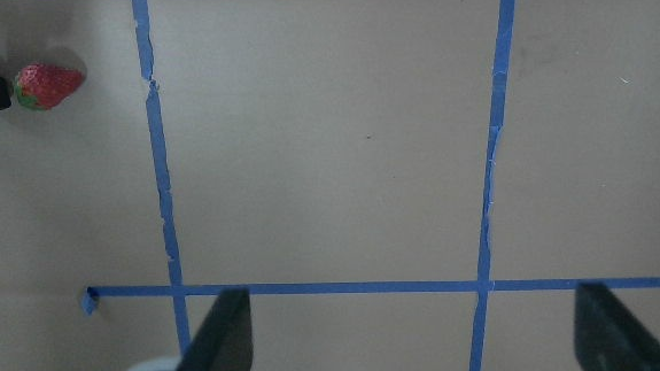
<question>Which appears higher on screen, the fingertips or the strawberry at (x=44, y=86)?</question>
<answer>the strawberry at (x=44, y=86)</answer>
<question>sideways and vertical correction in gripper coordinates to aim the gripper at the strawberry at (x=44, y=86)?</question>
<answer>left: 22 cm, up: 5 cm</answer>
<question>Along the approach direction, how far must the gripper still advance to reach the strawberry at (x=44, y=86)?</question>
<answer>18 cm</answer>
